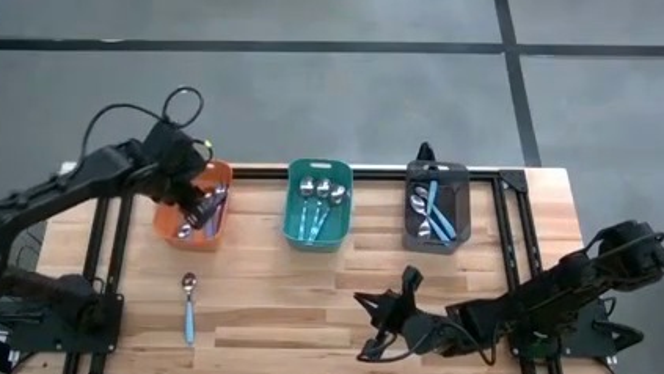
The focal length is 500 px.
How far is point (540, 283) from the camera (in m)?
0.73
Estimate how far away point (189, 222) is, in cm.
92.4
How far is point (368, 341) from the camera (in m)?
0.88
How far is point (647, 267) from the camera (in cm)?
65.8
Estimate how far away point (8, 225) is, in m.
0.67
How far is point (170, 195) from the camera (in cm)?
90.6
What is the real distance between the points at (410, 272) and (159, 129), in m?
0.49
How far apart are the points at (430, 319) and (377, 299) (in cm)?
15.5
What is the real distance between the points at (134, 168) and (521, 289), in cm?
62.3
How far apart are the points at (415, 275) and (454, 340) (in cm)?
14.0
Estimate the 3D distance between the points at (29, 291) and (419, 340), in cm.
62.2
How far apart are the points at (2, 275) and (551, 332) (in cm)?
90.8
